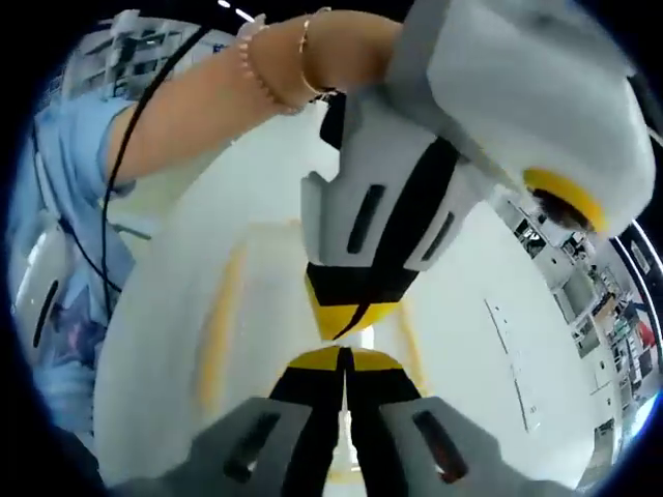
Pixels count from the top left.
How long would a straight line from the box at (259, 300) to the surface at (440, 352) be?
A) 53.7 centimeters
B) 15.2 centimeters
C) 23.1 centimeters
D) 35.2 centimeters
C
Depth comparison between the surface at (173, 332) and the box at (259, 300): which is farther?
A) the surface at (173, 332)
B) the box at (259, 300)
B
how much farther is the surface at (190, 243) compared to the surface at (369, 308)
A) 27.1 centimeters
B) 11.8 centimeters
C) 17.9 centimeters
B
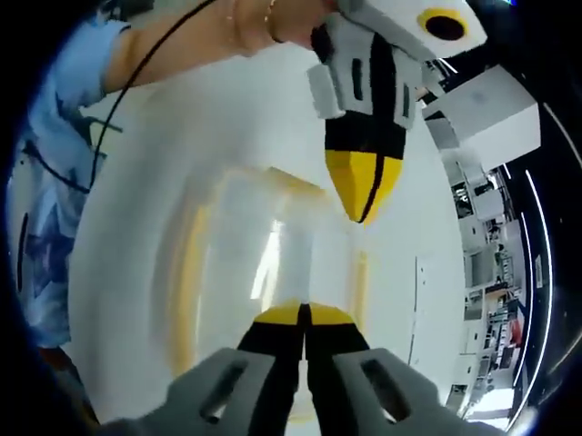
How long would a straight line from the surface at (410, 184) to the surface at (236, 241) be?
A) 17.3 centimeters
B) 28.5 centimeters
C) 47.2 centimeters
C
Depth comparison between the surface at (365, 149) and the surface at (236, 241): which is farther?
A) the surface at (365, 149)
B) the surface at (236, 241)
B
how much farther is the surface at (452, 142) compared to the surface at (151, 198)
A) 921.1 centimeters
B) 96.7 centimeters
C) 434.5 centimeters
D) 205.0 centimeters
B
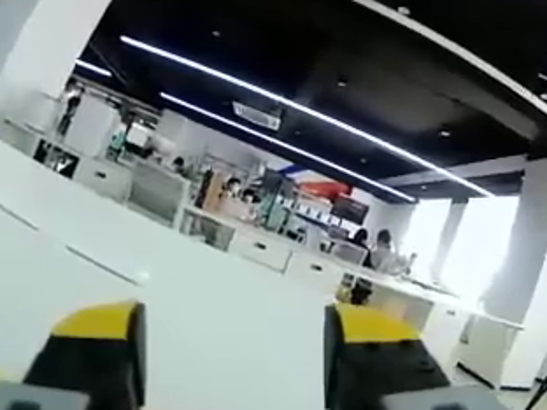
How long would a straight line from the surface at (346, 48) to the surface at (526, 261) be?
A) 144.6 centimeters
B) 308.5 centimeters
B
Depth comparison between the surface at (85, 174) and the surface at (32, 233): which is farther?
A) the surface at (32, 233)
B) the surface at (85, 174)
B
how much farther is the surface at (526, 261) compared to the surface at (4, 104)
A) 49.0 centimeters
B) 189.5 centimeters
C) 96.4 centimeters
C
